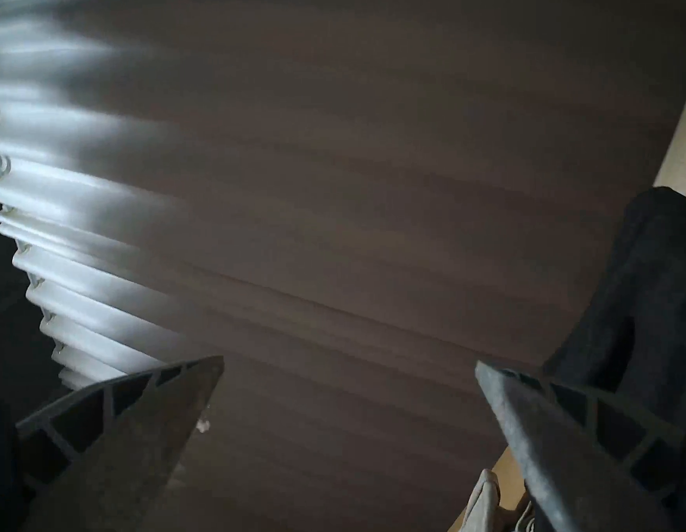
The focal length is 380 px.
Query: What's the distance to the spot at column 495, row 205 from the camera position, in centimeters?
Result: 87.4
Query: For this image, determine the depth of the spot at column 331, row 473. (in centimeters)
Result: 162.4
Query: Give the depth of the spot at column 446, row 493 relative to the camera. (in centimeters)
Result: 145.7
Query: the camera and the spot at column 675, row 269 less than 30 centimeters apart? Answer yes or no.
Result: yes
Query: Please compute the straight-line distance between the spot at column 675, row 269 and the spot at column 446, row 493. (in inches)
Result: 62.2
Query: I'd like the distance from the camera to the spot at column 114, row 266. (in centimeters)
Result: 140.1
